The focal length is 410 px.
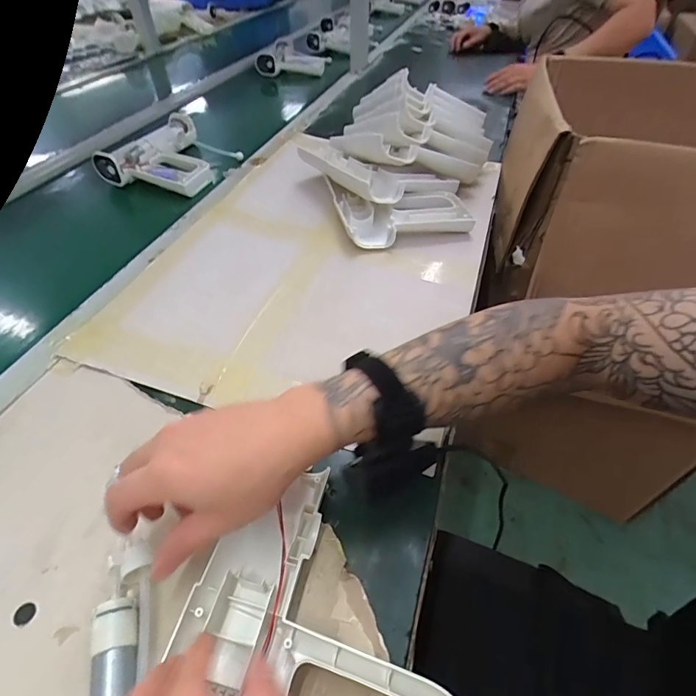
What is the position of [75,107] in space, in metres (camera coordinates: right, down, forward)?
(-1.078, -0.953, 1.638)

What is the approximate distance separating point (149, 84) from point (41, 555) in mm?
1812

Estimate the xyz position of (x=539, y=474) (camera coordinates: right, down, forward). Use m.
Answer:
(0.503, 0.331, 1.087)

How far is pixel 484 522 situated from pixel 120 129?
2.00 metres

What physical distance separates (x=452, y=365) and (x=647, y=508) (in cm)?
106.4

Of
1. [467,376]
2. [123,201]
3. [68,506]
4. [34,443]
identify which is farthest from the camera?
[123,201]

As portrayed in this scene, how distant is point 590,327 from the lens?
285 mm

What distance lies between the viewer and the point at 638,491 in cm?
101.6

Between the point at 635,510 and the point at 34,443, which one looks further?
the point at 635,510

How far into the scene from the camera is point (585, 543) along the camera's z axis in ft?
3.53

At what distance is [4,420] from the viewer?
39.2cm

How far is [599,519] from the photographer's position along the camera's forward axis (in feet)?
3.50

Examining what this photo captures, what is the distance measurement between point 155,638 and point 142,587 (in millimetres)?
33

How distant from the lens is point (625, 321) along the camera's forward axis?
270mm

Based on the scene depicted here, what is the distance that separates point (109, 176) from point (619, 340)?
811 millimetres

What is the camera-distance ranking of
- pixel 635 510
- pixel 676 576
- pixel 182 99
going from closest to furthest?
pixel 676 576 < pixel 635 510 < pixel 182 99

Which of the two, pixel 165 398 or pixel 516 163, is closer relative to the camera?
pixel 165 398

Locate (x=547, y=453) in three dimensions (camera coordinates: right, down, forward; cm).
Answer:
(51.4, 27.2, 106.7)

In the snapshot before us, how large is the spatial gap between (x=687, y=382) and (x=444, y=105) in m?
0.71

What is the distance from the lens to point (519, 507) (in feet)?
3.66

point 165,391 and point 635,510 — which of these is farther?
point 635,510

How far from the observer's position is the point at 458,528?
1114mm

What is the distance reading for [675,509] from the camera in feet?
3.24
